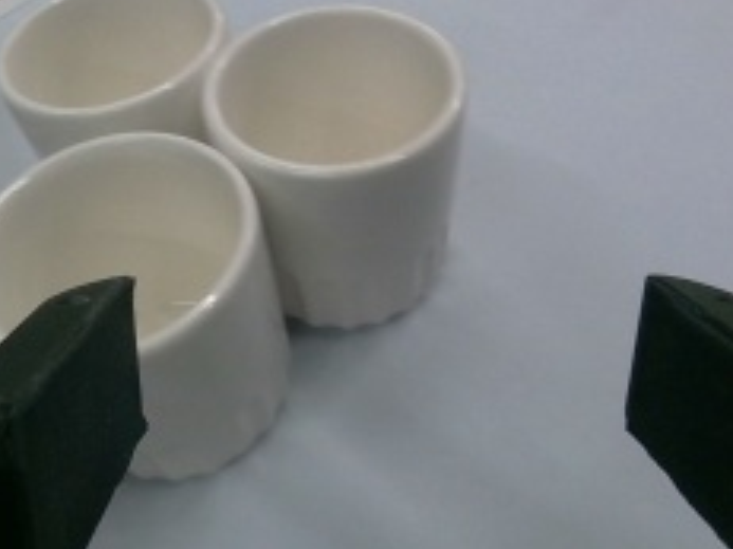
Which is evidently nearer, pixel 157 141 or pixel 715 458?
pixel 715 458

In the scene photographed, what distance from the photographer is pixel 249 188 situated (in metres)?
0.146

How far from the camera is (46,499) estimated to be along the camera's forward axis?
0.214ft

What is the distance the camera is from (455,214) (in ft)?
0.753

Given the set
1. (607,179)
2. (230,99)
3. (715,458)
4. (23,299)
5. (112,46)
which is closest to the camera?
(715,458)

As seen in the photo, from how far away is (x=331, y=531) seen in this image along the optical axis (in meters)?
0.171

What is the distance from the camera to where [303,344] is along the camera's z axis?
0.203 metres

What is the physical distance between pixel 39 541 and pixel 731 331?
0.242 ft

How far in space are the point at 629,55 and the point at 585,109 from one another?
0.037 m

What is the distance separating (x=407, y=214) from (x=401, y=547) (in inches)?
3.20

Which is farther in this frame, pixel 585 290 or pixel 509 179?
pixel 509 179

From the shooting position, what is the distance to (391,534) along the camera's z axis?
17.1cm

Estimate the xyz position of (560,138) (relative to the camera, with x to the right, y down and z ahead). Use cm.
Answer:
(6.8, -4.8, 24.8)

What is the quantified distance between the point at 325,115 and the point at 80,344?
0.138 metres

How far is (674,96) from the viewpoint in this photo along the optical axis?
259 mm

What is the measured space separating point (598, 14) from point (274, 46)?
16.8 cm

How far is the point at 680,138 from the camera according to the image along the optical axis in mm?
246

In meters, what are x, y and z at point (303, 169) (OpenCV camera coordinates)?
(-0.014, -0.023, 0.149)

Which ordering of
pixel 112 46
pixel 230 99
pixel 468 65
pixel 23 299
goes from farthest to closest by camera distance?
pixel 468 65, pixel 112 46, pixel 230 99, pixel 23 299

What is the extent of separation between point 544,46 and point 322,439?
18.4cm

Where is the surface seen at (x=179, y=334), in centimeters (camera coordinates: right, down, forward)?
(-3.5, 1.1, 12.7)

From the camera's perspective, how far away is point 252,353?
154 mm

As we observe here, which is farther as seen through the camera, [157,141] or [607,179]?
[607,179]
